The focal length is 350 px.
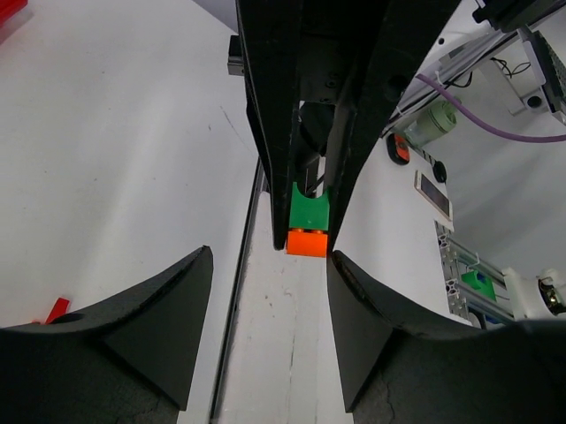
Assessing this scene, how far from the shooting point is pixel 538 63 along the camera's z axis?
57.4 cm

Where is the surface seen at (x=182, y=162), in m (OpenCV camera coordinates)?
(-0.136, -0.072, 0.474)

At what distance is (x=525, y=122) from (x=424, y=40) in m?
1.09

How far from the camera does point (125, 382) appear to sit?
2.77 inches

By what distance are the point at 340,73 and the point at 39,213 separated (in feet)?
1.12

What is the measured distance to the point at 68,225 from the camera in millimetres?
353

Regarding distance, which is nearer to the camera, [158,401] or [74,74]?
[158,401]

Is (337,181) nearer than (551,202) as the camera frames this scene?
Yes

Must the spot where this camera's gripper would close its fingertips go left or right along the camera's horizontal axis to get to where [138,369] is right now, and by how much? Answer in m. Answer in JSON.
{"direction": "left", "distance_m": 0.026}

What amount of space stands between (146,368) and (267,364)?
1.219 ft

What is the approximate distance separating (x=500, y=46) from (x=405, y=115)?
22.6 cm

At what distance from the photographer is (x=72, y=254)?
34.4 cm

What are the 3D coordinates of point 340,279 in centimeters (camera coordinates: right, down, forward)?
(2.0, 2.2, 11.5)

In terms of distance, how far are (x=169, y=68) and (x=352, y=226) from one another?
41.6 centimetres

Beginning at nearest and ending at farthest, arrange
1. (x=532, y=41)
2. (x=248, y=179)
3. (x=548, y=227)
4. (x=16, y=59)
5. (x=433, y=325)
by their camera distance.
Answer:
(x=433, y=325), (x=16, y=59), (x=248, y=179), (x=532, y=41), (x=548, y=227)

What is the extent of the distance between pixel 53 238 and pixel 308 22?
1.108 feet

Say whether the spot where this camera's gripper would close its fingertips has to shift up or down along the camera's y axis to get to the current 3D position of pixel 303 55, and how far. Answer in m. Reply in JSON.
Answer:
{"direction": "up", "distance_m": 0.077}

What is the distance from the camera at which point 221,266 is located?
44.5 cm

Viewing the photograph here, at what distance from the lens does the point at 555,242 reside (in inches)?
53.13

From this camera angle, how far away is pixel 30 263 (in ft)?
1.05

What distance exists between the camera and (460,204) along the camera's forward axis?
50.13 inches

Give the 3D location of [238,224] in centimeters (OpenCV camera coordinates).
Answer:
(-6.1, 1.5, 48.9)

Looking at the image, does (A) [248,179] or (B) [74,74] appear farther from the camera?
(A) [248,179]

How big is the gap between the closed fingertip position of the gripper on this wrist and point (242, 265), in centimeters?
32.6

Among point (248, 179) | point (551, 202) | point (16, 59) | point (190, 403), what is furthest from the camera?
point (551, 202)

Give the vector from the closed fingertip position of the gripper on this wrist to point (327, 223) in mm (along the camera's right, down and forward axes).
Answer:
(25, -14, -5)

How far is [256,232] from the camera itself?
498mm
